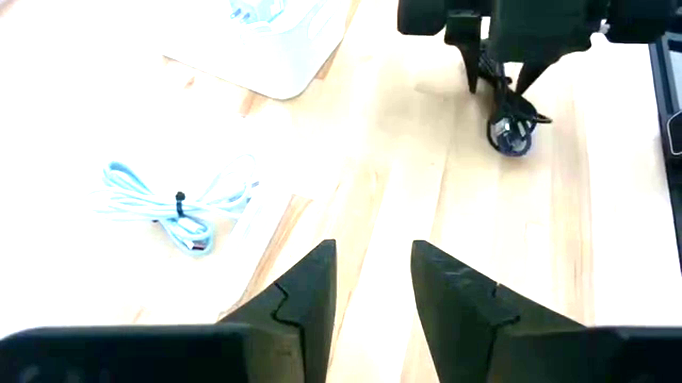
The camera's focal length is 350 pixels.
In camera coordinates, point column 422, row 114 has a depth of 330 mm.
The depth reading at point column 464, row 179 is 301 mm.
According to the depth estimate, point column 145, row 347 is 35 mm from the camera.
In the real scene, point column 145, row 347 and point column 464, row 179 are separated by 295 mm, point to point.
